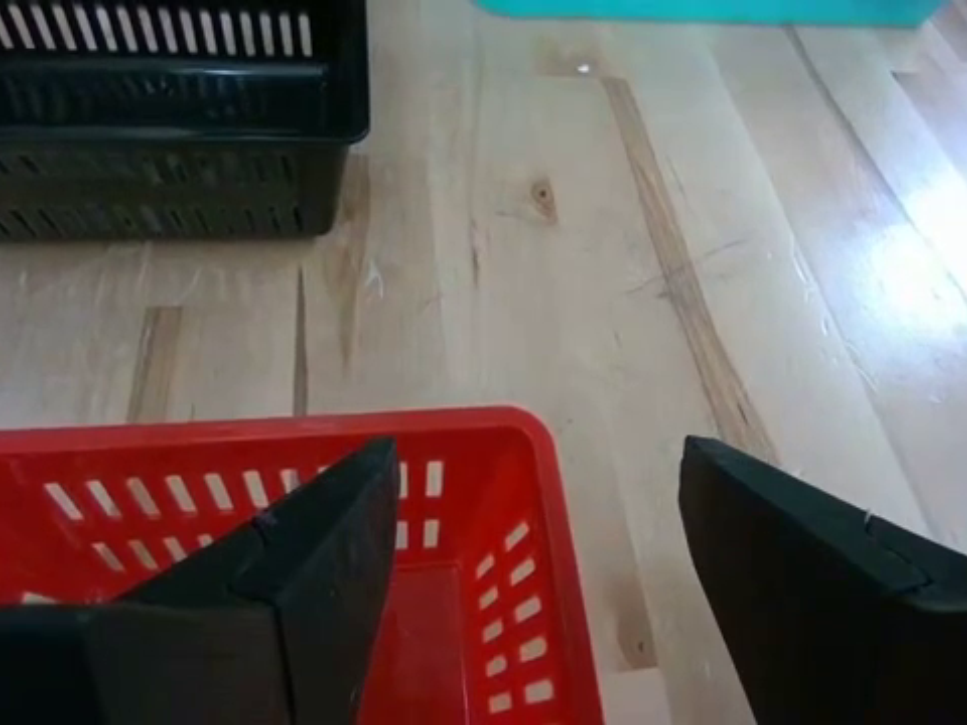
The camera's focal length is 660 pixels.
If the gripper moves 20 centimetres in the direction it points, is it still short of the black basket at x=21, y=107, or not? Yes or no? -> No.
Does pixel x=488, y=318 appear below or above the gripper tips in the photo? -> Above.
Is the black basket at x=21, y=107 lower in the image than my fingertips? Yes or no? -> No.
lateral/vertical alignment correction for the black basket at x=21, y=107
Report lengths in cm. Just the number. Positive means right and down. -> (-17.5, -5.8)
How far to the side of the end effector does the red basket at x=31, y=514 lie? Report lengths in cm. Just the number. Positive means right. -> -9.7
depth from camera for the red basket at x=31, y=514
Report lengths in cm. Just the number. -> 12.3
